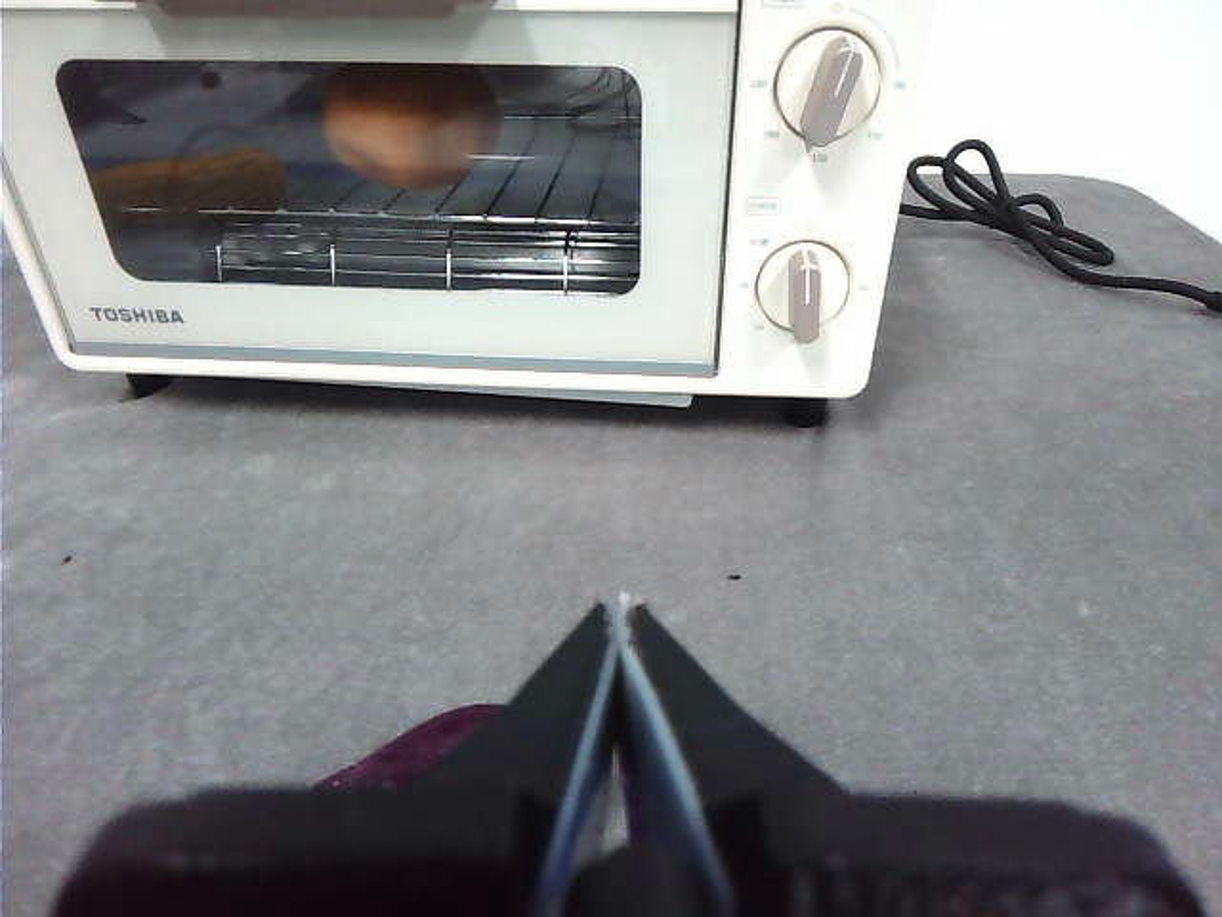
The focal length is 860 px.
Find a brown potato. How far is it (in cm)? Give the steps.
Location: (405, 125)
Opposite edges: (325, 127), (499, 127)
Span in pixels = 499 - 325 = 174 px
Actual span ~ 6.6 cm
Depth = focal length * actual span / span in pixels = 860 * 6.6 / 174 = 32.6 cm
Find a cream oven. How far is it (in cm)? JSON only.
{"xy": [694, 180], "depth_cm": 33.0}
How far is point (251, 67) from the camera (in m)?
0.317
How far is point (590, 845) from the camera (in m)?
0.102
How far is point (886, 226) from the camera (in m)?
0.331
